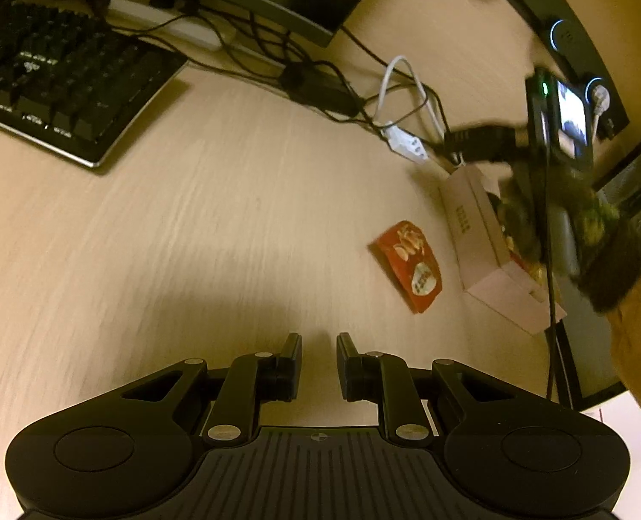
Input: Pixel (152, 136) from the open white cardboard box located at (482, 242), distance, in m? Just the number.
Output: 0.339
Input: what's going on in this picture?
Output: a black gripper is over a light wooden desk with a small snack packet, a keyboard, tangled cables, an open box and a gloved hand holding a device with a lit screen.
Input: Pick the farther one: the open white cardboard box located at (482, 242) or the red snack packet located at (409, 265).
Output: open white cardboard box
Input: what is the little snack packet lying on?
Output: the wooden desk
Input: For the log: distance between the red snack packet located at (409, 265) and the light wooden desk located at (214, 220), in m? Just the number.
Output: 0.157
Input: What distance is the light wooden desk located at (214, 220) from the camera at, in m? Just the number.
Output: 0.188
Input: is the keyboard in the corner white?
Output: no, the keyboard is black.
